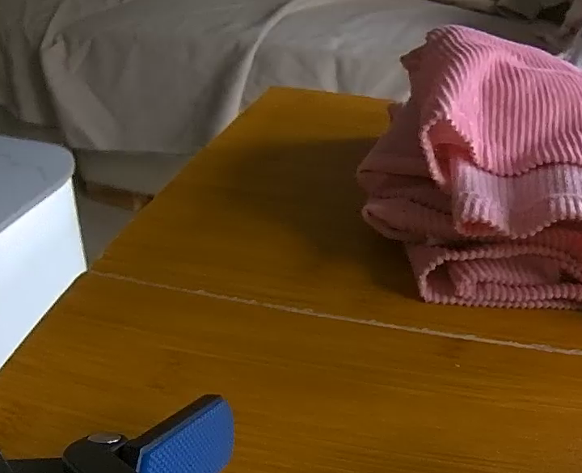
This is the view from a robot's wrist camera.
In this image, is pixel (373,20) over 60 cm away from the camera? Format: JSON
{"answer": true}
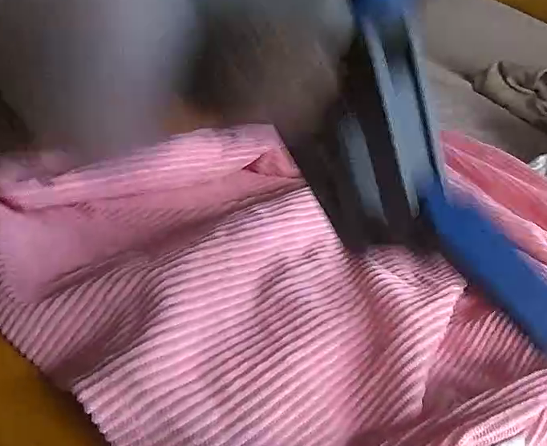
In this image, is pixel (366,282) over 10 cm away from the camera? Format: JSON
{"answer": true}
